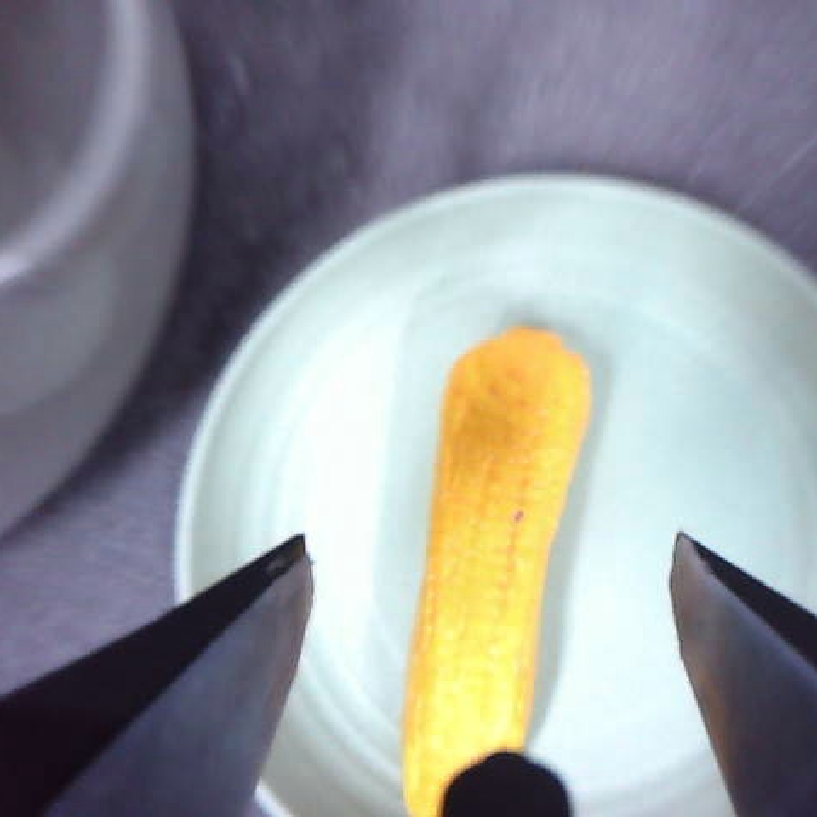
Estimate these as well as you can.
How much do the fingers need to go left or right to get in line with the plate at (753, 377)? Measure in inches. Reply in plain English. The left/right displacement of the plate at (753, 377) relative to the tool tip is 3.1 in to the right.
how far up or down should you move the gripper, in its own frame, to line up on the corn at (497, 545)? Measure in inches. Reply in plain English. The gripper's vertical error to the corn at (497, 545), expressed in its own frame, is 1.2 in down.
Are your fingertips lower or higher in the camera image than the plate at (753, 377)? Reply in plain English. In the camera image, the fingertips appear lower than the plate at (753, 377).
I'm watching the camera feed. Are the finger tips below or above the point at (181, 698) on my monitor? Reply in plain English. The finger tips appear above the point at (181, 698) in the image.
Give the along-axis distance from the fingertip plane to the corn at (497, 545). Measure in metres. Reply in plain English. The along-axis distance from the fingertips to the corn at (497, 545) works out to 0.051 m.
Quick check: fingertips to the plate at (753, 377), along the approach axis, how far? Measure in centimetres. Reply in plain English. The approach-axis offset between the TCP and the plate at (753, 377) is 10.1 cm.
